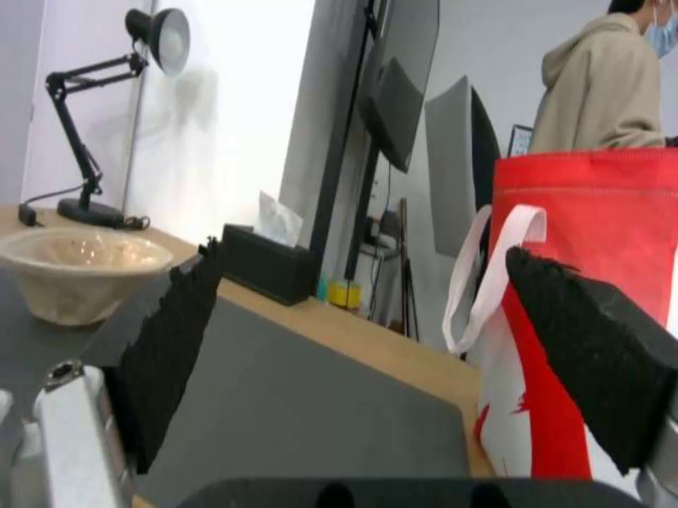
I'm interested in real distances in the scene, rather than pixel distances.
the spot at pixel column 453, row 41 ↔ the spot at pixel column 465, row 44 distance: 94 millimetres
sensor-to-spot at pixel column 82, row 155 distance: 906 millimetres
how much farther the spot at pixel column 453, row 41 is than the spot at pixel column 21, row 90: 1675 millimetres
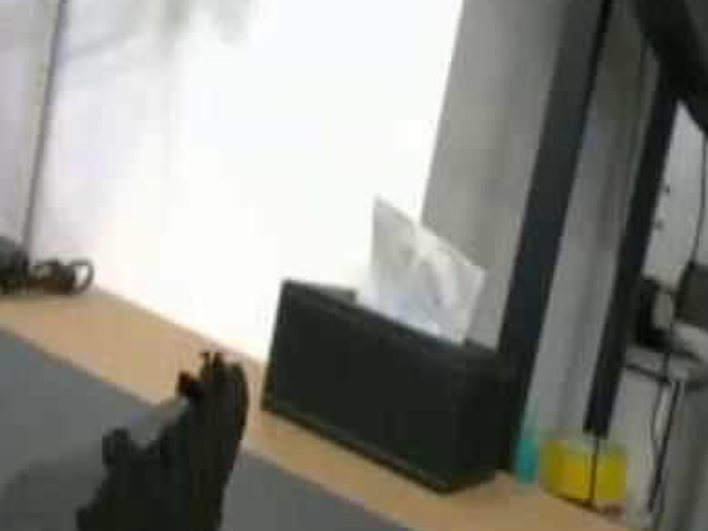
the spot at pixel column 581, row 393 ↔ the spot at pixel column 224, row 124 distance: 739 millimetres
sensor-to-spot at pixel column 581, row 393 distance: 1516 millimetres
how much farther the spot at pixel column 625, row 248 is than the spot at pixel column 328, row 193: 454 millimetres
